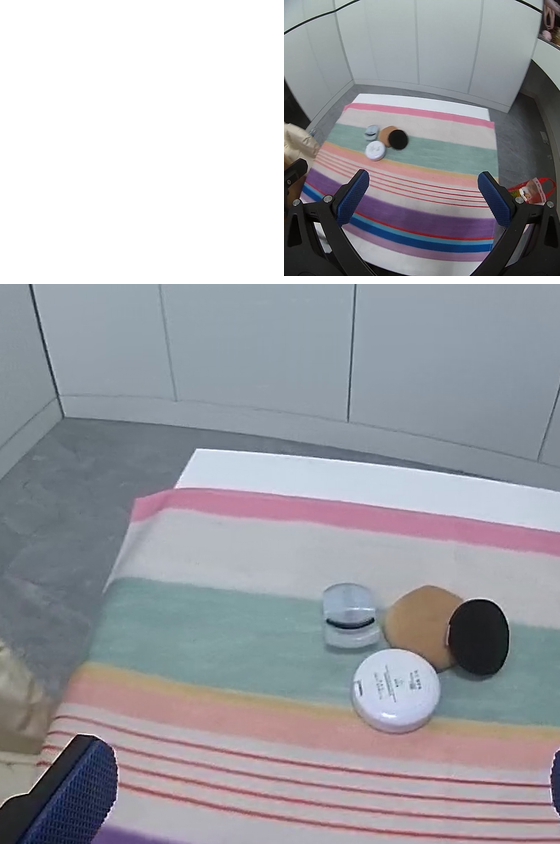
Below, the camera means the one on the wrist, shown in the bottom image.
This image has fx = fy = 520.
1. what is distance between the white round compact at (396, 690) and the striped cloth at (419, 834)
(A) 165 mm (B) 92 mm
B
2. To grasp the white round compact at (396, 690), what opening width is needed?
(A) 34 mm (B) 57 mm
B
3. What's the 3D distance the tan powder puff at (419, 616) to the black puff at (477, 636)?
(A) 45 mm (B) 13 mm (C) 24 mm
A
4. Which lies at a shorter distance from the camera: the black puff at (477, 636) or the striped cloth at (419, 834)?
(A) the striped cloth (B) the black puff
A
